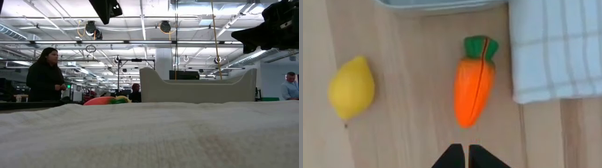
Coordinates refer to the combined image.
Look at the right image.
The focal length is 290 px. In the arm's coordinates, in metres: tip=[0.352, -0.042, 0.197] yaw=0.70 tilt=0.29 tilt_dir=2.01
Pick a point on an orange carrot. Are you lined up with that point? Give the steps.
Orange carrot: pixel (473, 89)
Where the gripper would land: (438, 114)
Gap right in the image ≈ 0.031 m
Gap up in the image ≈ 0.027 m
Image right, in the arm's axes = (cos(yaw), sin(yaw)) = (cos(0.70), sin(0.70)) = (0.765, 0.644)
Image up, in the arm's axes = (-sin(yaw), cos(yaw)) = (-0.644, 0.765)
Move = gap right * image right + gap up * image up = 0.031 * (0.765, 0.644) + 0.027 * (-0.644, 0.765) = (0.006, 0.041) m
Goal = tip + move = (0.352, -0.042) + (0.006, 0.041) = (0.358, -0.001) m
Distance to move = sqrt(0.006^2 + 0.041^2) = 0.041 m
Lined up (within 0.02 m)? 0.041 >= 0.02, so no
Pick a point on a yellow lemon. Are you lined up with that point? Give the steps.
Yellow lemon: pixel (352, 87)
Where the gripper would land: (438, 114)
Gap right in the image ≈ -0.081 m
Gap up in the image ≈ 0.029 m
Image right, in the arm's axes = (cos(yaw), sin(yaw)) = (cos(0.70), sin(0.70)) = (0.765, 0.644)
Image up, in the arm's axes = (-sin(yaw), cos(yaw)) = (-0.644, 0.765)
Move = gap right * image right + gap up * image up = -0.081 * (0.765, 0.644) + 0.029 * (-0.644, 0.765) = (-0.081, -0.030) m
Goal = tip + move = (0.352, -0.042) + (-0.081, -0.030) = (0.271, -0.072) m
Distance to move = sqrt((-0.081)^2 + (-0.030)^2) = 0.086 m
Lined up (within 0.02 m)? 0.086 >= 0.02, so no
